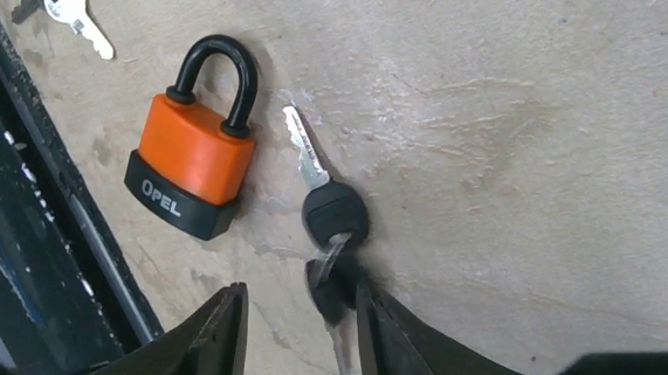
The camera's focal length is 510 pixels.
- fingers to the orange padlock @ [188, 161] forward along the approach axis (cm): 5.9
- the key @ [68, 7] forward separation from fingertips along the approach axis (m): 0.132
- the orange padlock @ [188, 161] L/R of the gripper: left
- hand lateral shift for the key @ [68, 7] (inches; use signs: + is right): -4.0
